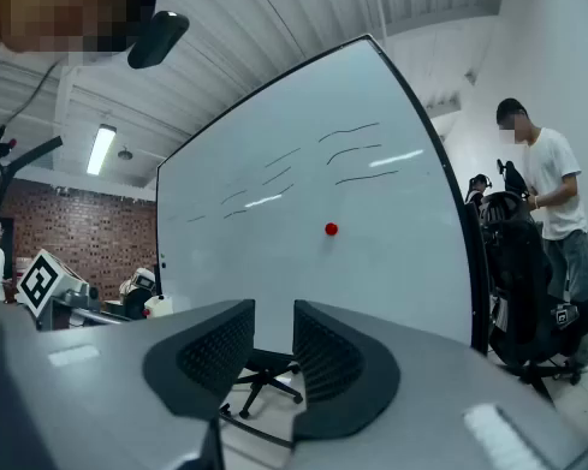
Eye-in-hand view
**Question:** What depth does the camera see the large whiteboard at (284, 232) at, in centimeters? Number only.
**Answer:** 48.1

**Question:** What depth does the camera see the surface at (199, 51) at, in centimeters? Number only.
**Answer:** 99.1

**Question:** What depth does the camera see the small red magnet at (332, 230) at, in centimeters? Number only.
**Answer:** 42.3

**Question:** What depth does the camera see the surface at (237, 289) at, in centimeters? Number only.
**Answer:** 54.8

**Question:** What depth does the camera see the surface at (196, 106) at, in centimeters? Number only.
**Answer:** 163.9

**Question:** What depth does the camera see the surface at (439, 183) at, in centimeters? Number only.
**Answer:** 32.0

